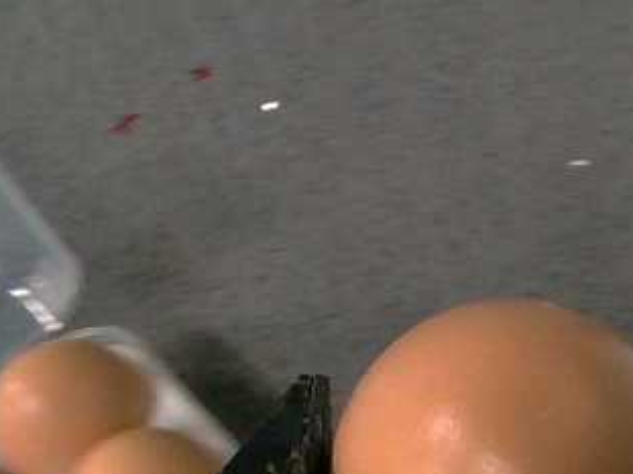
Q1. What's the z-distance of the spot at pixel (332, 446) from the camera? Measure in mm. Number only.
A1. 91

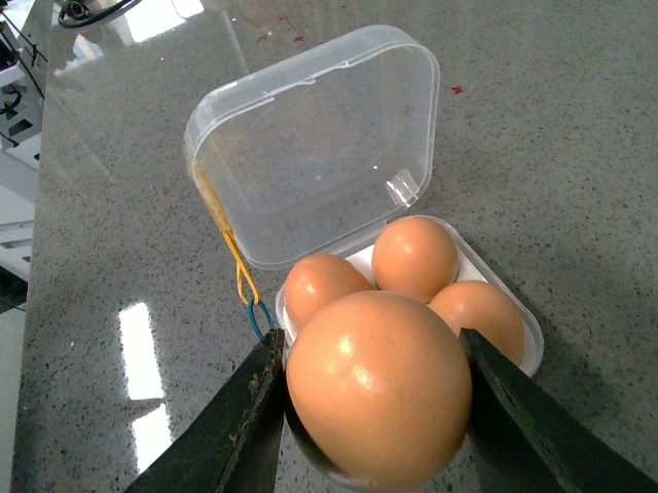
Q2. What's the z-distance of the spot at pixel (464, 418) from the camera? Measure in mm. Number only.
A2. 79

